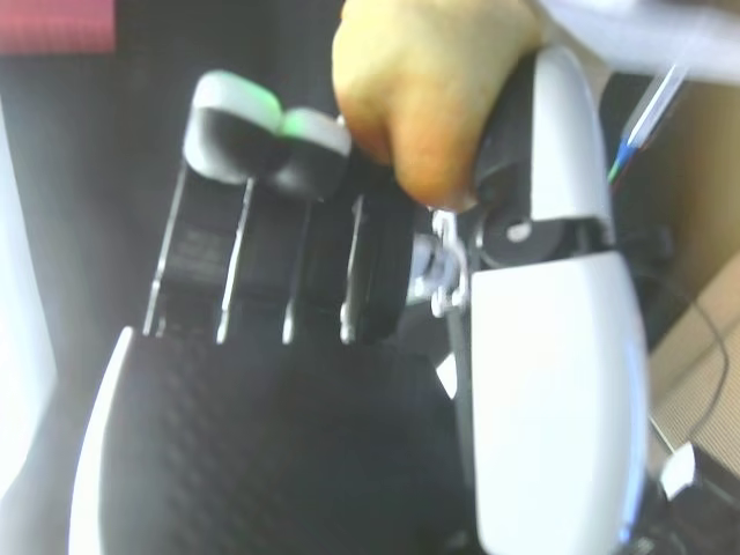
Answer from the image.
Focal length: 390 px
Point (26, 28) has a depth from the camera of 0.120 m.
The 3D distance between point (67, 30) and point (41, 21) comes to 0.011 m.
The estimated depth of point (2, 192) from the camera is 0.353 m.
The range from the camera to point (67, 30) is 0.135 m.
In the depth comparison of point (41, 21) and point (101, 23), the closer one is point (41, 21).
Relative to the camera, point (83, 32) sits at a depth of 0.141 m.
